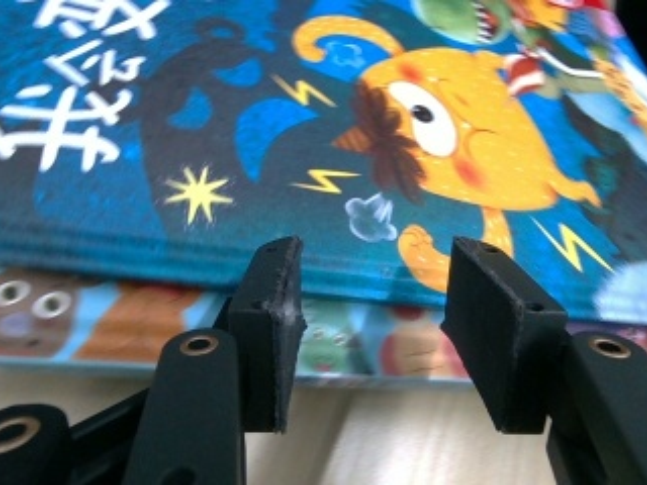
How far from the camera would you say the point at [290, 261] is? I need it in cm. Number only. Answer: 8.2
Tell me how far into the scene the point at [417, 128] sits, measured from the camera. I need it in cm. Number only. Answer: 14.2
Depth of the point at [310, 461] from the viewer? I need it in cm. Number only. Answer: 12.7
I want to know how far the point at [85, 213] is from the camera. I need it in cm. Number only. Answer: 9.5
